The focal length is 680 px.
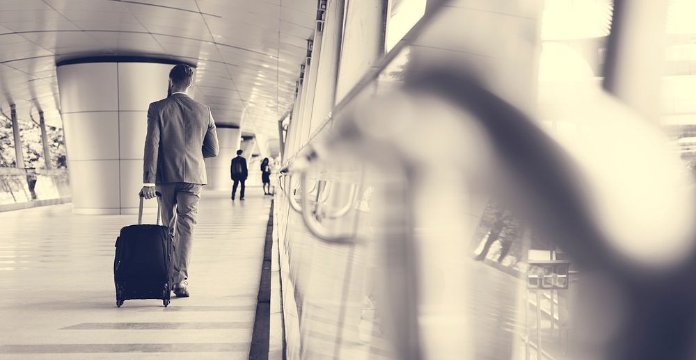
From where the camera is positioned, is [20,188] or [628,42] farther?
[20,188]

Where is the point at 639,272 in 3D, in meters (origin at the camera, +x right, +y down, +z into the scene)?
(0.15, 0.05, 0.35)

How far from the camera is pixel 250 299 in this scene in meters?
5.04

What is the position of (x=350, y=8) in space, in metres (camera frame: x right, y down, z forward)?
(0.01, -0.72, 2.85)

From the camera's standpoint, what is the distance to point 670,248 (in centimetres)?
34

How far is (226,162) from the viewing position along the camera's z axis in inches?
1762

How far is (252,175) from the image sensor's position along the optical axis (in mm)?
78875

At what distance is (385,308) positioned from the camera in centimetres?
92

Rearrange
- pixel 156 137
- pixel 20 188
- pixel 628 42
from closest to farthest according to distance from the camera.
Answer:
pixel 628 42 → pixel 156 137 → pixel 20 188

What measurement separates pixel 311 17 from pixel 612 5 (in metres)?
12.0

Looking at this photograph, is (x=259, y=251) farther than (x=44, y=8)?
No

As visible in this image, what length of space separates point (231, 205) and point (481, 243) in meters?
21.5

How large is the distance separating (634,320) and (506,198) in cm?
16

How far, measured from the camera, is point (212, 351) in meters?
3.52

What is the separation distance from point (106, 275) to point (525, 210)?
6332mm

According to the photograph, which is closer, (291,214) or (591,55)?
(591,55)

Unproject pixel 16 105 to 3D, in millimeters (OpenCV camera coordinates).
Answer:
(-12373, -2791, 25422)

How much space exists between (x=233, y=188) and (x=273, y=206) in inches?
224

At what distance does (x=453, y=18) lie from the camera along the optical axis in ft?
2.02

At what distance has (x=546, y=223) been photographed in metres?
0.44

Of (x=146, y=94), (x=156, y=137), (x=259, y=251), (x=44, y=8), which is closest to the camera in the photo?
(x=156, y=137)

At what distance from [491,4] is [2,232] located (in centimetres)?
1302

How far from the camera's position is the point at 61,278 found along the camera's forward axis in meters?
6.14
